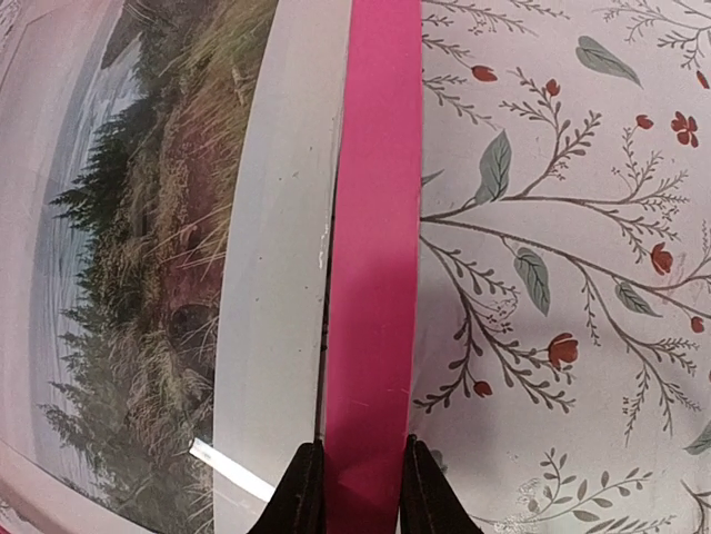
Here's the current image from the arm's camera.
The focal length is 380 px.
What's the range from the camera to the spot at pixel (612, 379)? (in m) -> Its depth is about 0.108 m.
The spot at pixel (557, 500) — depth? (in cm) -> Maybe 10.6 cm.
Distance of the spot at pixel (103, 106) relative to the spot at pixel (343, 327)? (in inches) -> That's roughly 6.8 in.
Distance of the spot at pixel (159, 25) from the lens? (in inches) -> Around 6.0 in.
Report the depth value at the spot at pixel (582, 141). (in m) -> The depth is 0.118 m.
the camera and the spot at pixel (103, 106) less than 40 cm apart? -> Yes.
